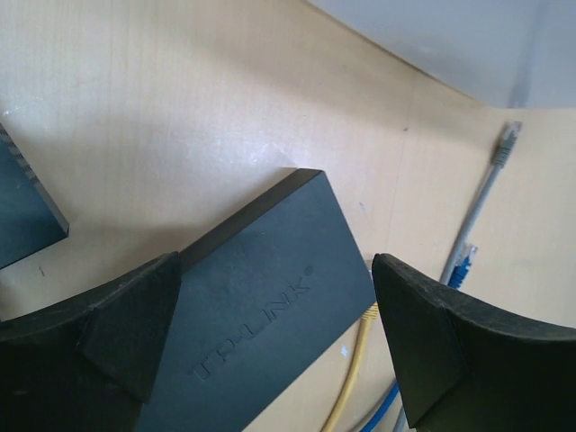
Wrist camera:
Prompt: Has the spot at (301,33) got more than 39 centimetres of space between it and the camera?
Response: no

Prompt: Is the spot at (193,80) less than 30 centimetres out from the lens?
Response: yes

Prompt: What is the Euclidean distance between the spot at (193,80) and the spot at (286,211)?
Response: 7.8 centimetres

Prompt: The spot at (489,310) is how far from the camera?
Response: 8.5 centimetres

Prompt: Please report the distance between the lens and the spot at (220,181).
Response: 18.5 centimetres

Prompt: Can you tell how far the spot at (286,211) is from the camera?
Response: 18.1 centimetres

